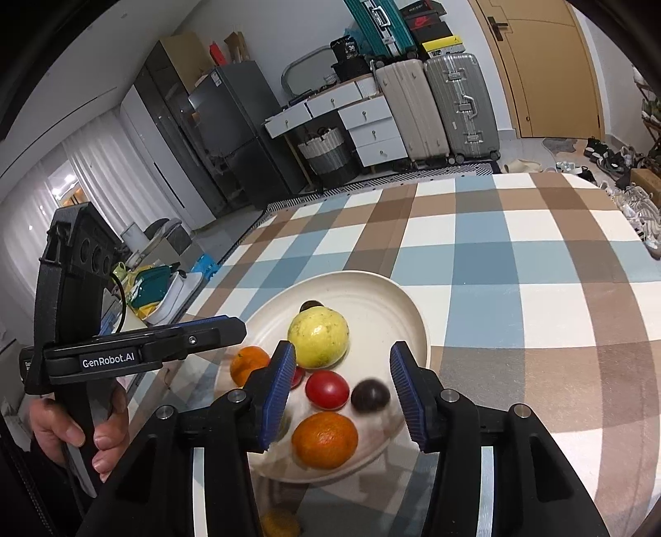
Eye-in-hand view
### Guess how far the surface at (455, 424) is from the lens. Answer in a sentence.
The z-distance from the camera to the surface at (455, 424) is 6.2cm.

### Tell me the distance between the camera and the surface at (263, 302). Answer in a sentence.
The camera is separated from the surface at (263, 302) by 32.5cm.

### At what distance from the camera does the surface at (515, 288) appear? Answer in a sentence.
The range from the camera to the surface at (515, 288) is 18.6cm.

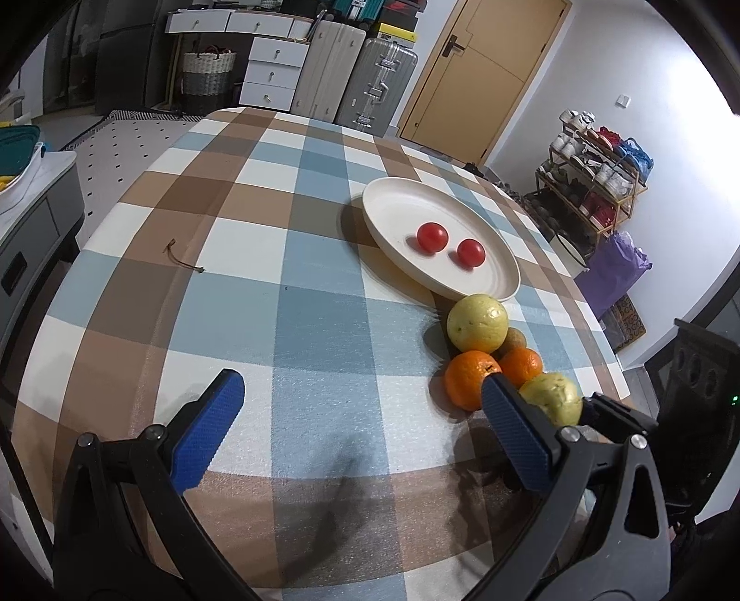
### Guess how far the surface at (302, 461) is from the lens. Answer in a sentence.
The z-distance from the camera to the surface at (302, 461) is 12.6cm.

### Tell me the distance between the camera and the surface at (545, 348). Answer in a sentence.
The camera is separated from the surface at (545, 348) by 26.6cm.

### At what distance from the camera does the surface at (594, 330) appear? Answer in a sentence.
The range from the camera to the surface at (594, 330) is 35.1cm.

